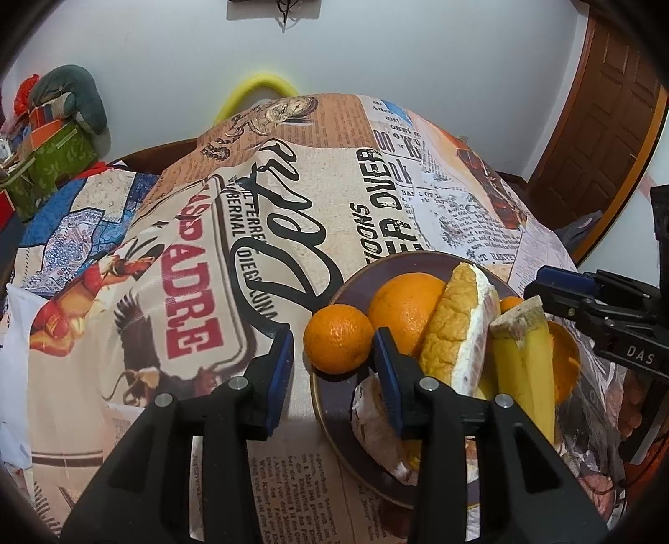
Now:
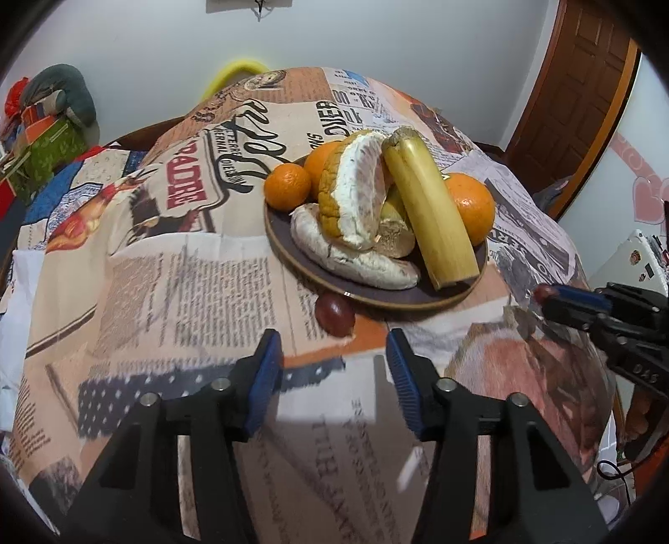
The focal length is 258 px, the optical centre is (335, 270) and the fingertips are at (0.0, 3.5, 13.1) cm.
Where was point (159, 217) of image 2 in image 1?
[159, 371]
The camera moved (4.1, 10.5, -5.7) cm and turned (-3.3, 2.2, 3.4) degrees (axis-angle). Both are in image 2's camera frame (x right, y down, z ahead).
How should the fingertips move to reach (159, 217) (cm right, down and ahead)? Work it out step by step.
Same point in image 1: (159, 371)
Lens distortion: too large to triangulate
Depth by eye ≈ 17.7 cm
Right of the camera ≈ -14.9 cm
Down from the camera ≈ -4.4 cm
Offset = (right, down, depth) - fingertips = (-14.9, -4.4, 17.7) - (0.0, 3.5, 13.1) = (-14.9, -7.9, 4.6) cm
If I closed now, would that point be between the fingertips? no
